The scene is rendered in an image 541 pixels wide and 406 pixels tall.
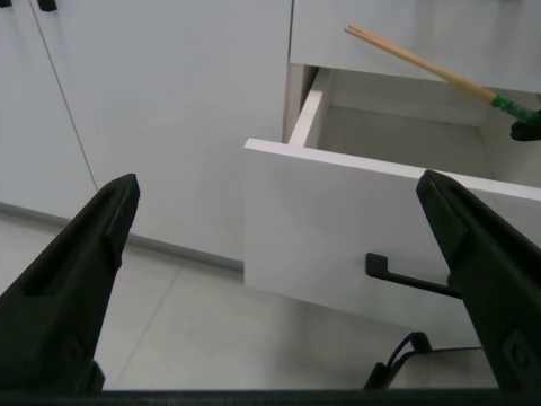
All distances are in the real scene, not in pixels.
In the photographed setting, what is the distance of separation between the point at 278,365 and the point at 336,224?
17.94 inches

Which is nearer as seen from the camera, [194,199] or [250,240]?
[250,240]

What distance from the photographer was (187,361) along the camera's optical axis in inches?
27.91

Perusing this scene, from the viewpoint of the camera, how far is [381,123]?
69.8 cm

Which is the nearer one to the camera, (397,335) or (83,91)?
(83,91)

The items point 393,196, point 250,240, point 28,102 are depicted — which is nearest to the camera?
point 393,196

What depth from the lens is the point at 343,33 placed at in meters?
0.45

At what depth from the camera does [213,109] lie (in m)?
0.56

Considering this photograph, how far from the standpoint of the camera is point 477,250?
10.2 cm

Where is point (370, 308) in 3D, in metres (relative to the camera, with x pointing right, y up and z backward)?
(0.117, -0.124, -0.437)

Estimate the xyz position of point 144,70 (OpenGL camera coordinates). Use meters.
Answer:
(-0.186, 0.195, -0.542)

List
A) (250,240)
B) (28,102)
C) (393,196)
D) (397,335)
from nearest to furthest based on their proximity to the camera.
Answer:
(393,196)
(250,240)
(28,102)
(397,335)

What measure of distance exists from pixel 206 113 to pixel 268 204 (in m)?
0.25

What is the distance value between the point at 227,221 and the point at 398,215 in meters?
0.40

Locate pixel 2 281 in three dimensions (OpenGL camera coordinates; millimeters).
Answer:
(-606, -178, -807)

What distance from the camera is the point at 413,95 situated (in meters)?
0.69

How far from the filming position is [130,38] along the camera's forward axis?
516mm

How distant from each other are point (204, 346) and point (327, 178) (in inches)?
20.85

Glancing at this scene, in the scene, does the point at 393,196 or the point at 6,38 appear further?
the point at 6,38

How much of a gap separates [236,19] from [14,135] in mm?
510

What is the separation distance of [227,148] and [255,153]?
10.14 inches

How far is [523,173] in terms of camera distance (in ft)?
1.71

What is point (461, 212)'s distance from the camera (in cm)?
11.0
